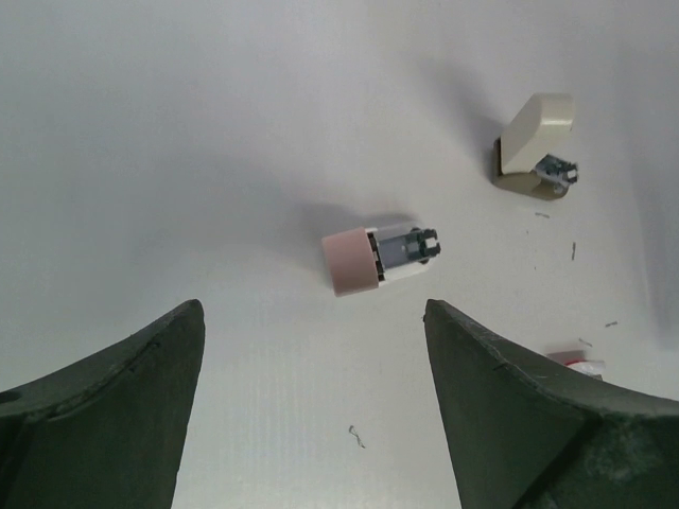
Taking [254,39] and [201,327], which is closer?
[201,327]

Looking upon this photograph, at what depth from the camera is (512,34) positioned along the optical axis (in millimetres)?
312

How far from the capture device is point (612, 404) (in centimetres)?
6.7

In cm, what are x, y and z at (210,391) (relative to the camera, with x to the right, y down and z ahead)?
(-5.5, 5.8, 19.0)

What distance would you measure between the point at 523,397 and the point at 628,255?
311mm

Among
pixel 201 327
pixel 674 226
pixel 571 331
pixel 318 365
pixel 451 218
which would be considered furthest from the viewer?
pixel 674 226

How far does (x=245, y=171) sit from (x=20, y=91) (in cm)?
9.3

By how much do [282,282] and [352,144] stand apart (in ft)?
0.272

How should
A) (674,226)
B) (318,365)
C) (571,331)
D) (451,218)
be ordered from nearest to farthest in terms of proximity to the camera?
1. (318,365)
2. (451,218)
3. (571,331)
4. (674,226)

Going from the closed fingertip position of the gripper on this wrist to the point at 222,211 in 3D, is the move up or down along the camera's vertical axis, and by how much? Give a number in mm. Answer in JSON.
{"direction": "up", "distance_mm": 38}

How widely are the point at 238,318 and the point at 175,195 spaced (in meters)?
0.060

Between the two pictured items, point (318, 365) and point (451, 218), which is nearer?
point (318, 365)

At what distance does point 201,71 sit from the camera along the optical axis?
208 millimetres

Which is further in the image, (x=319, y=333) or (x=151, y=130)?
(x=319, y=333)

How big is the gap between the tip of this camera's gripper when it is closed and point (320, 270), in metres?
0.073

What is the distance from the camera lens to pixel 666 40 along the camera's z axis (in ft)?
1.324

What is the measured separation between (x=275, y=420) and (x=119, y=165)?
0.420ft

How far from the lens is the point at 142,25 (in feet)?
0.652

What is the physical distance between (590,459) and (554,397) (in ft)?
0.044

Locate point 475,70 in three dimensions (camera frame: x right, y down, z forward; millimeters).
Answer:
(85, -115, 291)

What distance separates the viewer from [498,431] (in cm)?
9.2

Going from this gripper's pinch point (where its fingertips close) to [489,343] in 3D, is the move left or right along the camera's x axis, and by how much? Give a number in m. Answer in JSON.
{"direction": "right", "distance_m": 0.043}

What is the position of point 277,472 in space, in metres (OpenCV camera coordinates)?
(-0.027, 0.096, 0.198)

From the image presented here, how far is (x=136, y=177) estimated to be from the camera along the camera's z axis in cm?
18.9

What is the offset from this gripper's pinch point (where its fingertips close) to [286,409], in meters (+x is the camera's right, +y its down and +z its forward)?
(-0.016, 0.051, 0.055)

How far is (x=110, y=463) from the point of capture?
0.080 meters

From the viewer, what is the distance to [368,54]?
0.833 ft
